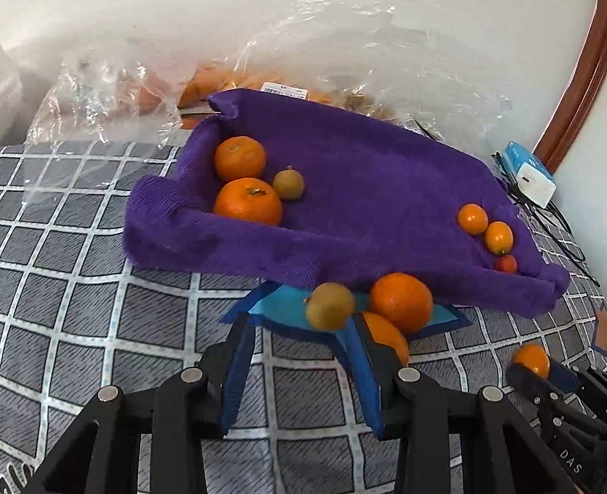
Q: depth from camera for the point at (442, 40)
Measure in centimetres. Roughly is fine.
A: 34 cm
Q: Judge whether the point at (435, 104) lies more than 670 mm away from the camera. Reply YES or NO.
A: NO
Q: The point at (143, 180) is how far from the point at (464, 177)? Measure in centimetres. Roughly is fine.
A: 35 cm
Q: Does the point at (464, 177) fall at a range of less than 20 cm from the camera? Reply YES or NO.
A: NO
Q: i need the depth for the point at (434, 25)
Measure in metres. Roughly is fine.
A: 0.32 m
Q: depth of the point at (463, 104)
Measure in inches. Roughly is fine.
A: 14 in
